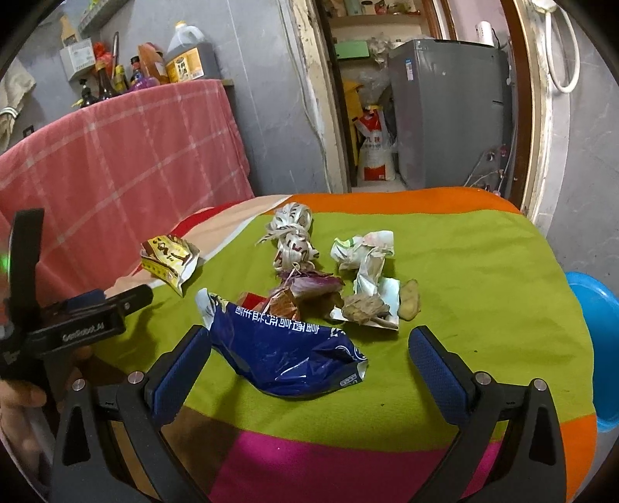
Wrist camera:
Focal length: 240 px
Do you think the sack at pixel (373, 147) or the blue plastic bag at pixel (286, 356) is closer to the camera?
the blue plastic bag

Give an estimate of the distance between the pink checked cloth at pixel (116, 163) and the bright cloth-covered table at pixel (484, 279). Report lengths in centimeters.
43.3 cm

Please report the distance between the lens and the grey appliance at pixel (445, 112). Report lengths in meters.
0.725 m

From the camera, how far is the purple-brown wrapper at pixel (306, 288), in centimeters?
14.1 cm

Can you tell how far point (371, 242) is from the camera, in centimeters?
16.4 cm

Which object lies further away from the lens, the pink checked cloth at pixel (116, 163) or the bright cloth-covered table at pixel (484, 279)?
the pink checked cloth

